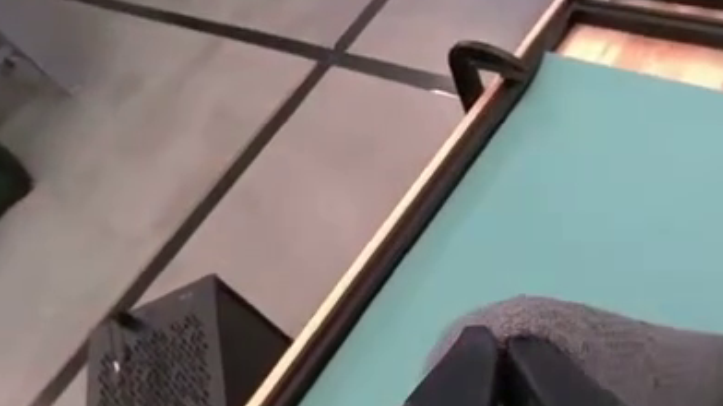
depth to the spot at (104,218): 246 centimeters
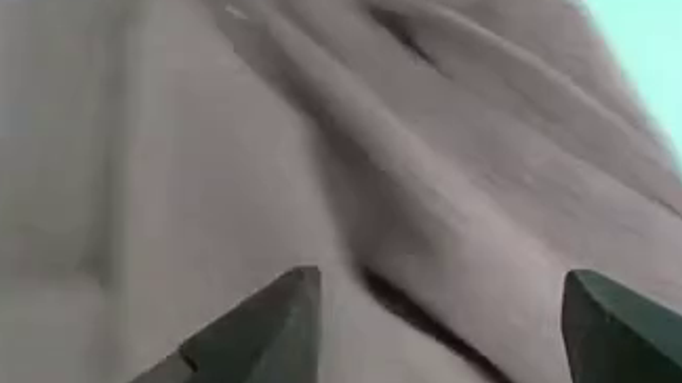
depth to the spot at (659,274): 28 centimeters
